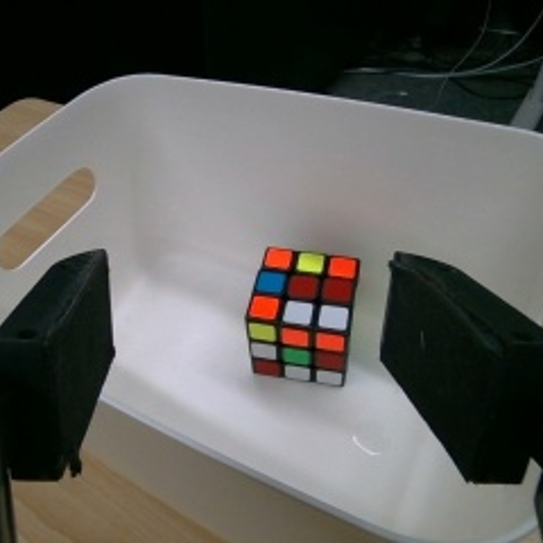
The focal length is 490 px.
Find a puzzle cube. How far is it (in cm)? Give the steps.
Position in the image: (306, 281)
Opposite edges: (291, 379), (308, 251)
Apparent size = √((308 − 291)² + (379 − 251)²) = 129 px
Actual size ≈ 7.8 cm
Distance from the camera = focal length × actual size ÷ apparent size = 490 × 7.8 ÷ 129 = 29.6 cm
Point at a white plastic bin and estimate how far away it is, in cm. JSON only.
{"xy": [238, 168], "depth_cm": 30.4}
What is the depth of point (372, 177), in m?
0.259
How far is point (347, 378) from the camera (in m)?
0.299
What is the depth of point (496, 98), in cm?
157.2
